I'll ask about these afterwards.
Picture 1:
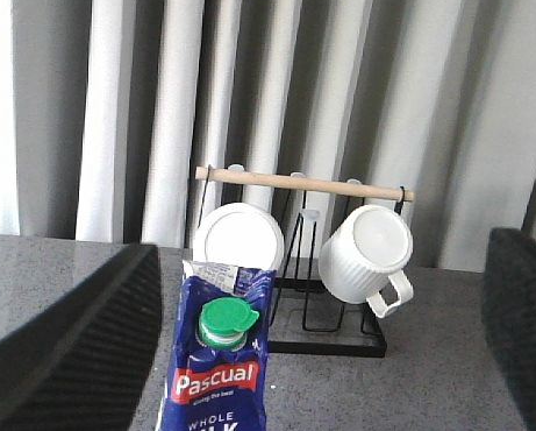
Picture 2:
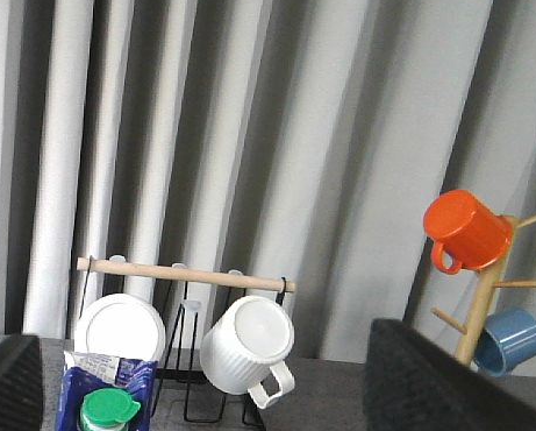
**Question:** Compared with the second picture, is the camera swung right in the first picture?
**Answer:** no

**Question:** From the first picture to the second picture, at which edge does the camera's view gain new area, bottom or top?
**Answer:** top

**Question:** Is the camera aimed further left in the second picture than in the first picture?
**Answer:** no

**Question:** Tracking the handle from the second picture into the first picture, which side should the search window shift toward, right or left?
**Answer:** right

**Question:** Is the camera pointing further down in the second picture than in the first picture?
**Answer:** no

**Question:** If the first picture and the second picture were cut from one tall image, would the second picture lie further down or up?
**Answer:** up

